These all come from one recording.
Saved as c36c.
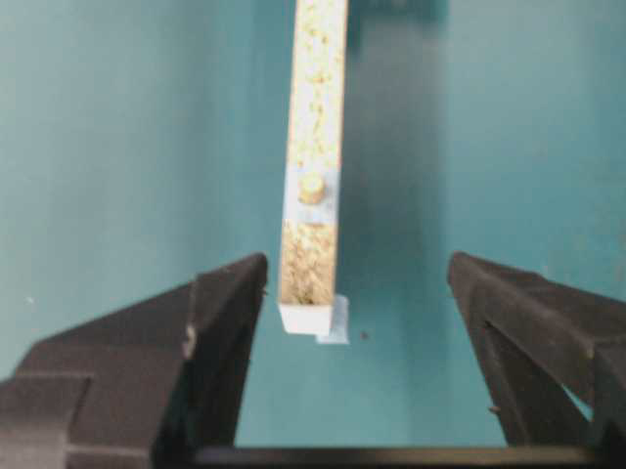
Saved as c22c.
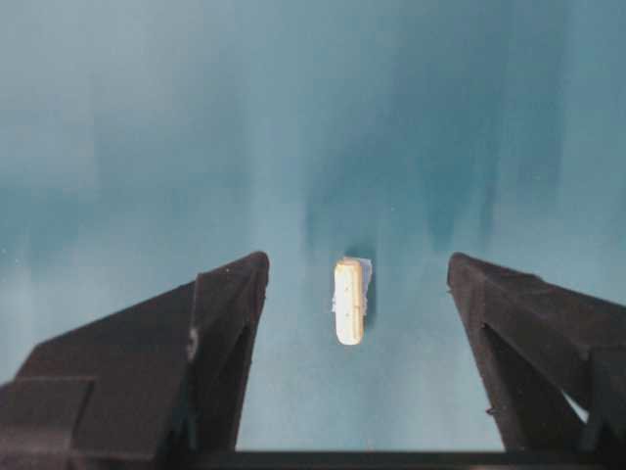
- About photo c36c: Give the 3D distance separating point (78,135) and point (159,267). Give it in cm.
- 7.4 centimeters
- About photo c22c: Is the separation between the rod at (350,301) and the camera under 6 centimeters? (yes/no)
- No
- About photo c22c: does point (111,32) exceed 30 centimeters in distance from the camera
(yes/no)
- No
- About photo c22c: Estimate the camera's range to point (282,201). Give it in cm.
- 16.3 centimeters
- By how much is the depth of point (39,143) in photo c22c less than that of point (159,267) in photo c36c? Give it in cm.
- 9.1 centimeters
